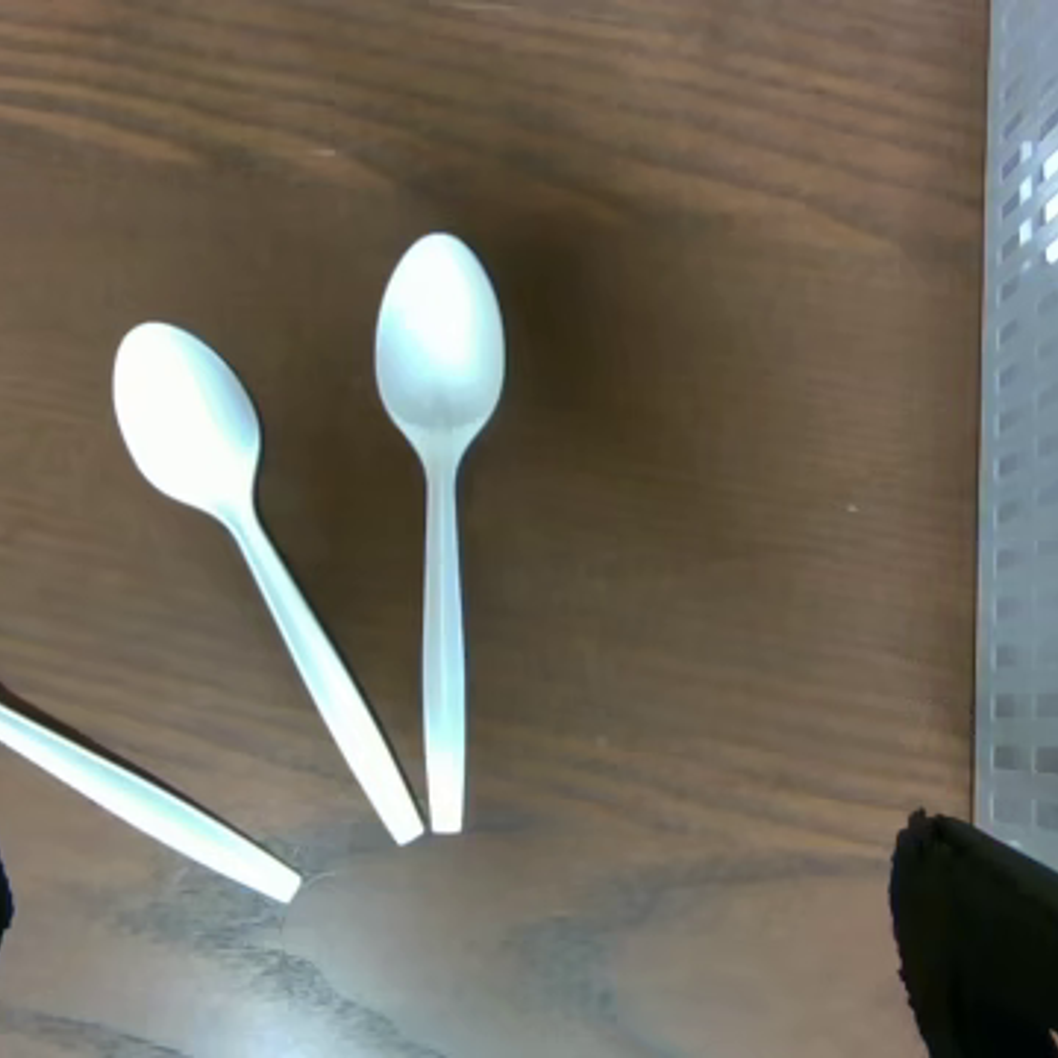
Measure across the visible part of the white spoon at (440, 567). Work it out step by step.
True size ≈ 16.8 cm
Edge pixels: (440, 236), (440, 830)
Size in pixels = 830 - 236 = 594 px
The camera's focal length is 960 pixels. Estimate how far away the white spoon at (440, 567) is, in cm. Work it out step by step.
Distance from the camera = focal length × true size / size in pixels = 960 × 16.8 / 594 = 27.2 cm
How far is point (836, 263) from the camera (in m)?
0.295
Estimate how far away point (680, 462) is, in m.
0.281
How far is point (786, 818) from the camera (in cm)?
26.3
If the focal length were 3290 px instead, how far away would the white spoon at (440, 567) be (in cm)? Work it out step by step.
Distance from the camera = focal length × true size / size in pixels = 3290 × 16.8 / 594 = 93.1 cm
